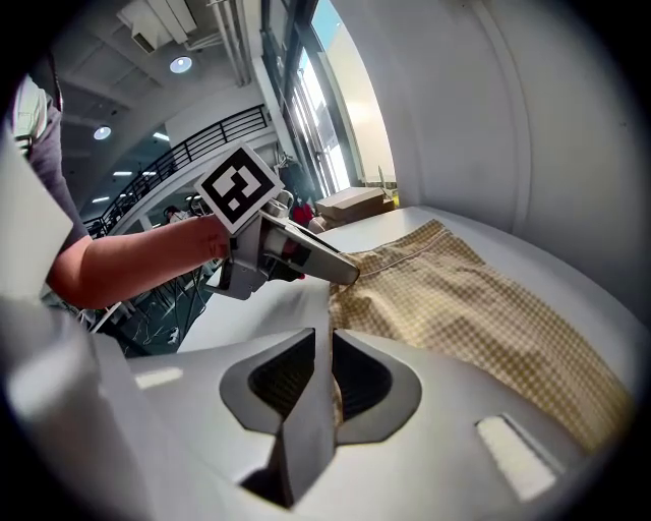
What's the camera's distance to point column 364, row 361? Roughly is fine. 7 cm
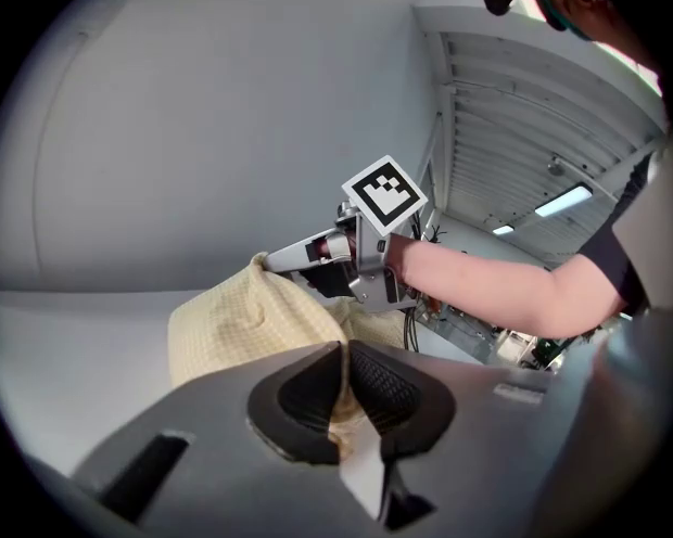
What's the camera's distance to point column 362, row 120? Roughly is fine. 54 cm
